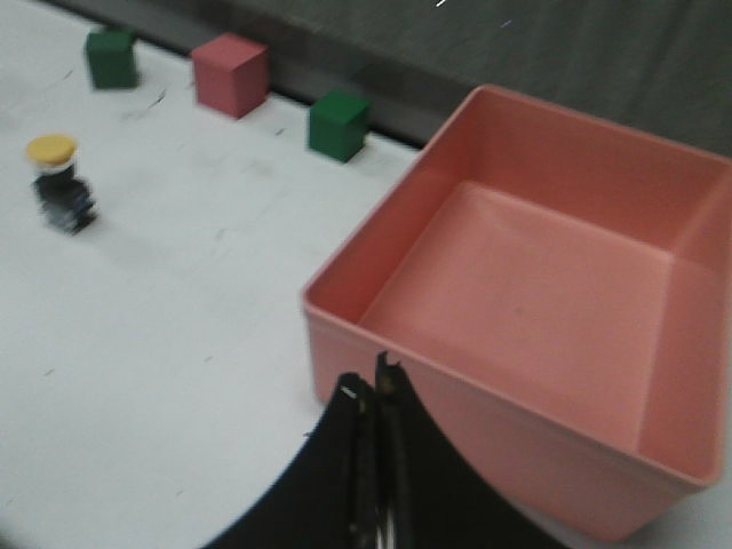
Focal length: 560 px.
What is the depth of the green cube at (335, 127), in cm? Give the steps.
Real size ~ 6.7 cm
Edge pixels: (327, 154), (347, 94)
Size in the image = sqrt((347 - 327)**2 + (154 - 94)**2) = 63 px
Distance from the camera = focal length * real size / size in the image = 560 * 6.7 / 63 = 59.6 cm
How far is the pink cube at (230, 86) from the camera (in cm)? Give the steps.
Real size ~ 9.5 cm
Edge pixels: (228, 33), (232, 115)
Size in the image = sqrt((232 - 228)**2 + (115 - 33)**2) = 82 px
Distance from the camera = focal length * real size / size in the image = 560 * 9.5 / 82 = 64.9 cm
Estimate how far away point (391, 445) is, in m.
0.084
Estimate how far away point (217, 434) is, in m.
0.375
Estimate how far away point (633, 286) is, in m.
0.500
